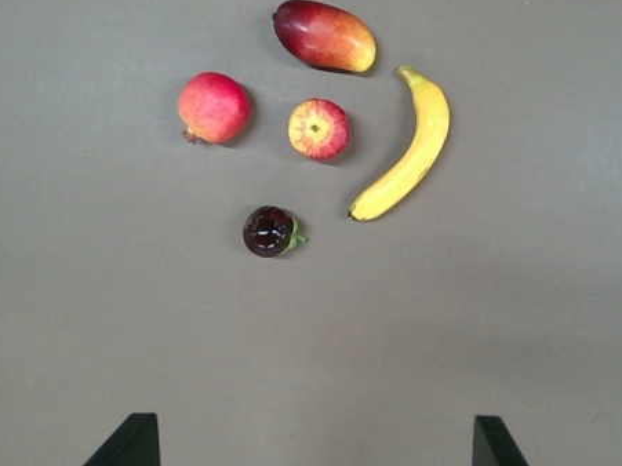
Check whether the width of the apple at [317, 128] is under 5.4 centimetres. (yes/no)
no
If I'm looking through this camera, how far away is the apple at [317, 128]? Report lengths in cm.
The camera is 59.4 centimetres from the apple at [317, 128].
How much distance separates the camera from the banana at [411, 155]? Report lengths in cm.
It's about 62.5 centimetres away.
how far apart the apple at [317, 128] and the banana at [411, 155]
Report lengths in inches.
It comes to 4.5 inches.
